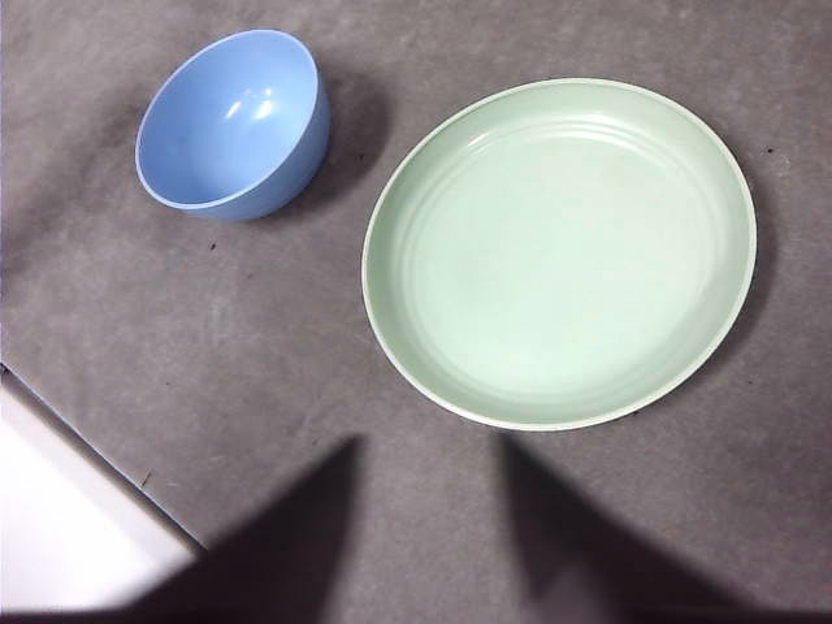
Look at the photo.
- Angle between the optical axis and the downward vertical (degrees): 29
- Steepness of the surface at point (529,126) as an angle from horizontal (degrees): 32
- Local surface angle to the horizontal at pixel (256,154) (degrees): 8
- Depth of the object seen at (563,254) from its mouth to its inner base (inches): 0.8
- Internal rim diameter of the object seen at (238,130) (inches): 5.0
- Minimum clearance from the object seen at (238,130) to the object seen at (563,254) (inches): 2.0
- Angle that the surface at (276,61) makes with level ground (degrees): 66
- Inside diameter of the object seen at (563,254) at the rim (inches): 7.5
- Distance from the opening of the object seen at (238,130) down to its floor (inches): 1.9
